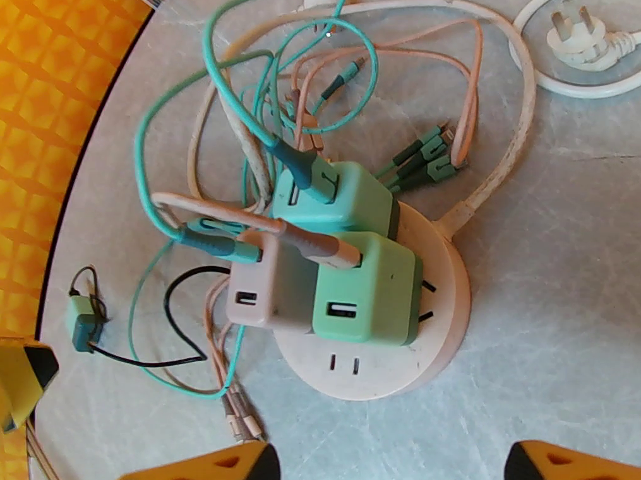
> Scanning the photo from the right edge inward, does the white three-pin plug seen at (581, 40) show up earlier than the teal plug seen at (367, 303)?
Yes.
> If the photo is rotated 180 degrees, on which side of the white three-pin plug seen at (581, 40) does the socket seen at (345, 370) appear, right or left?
Right.
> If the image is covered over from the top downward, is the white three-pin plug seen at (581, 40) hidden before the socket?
Yes.
